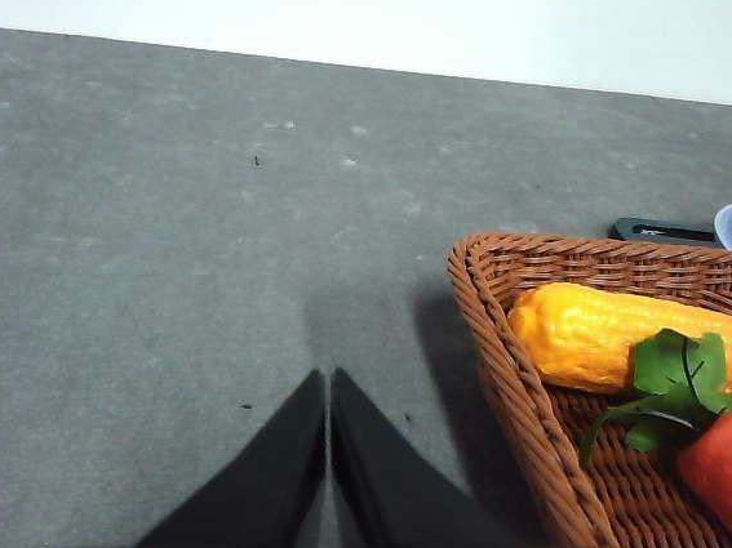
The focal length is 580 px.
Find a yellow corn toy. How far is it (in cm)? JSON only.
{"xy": [581, 330], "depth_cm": 25.6}
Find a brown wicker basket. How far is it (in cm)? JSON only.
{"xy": [626, 502], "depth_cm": 23.6}
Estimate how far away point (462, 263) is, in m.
0.271
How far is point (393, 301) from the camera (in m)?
0.347
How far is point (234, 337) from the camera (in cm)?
30.4
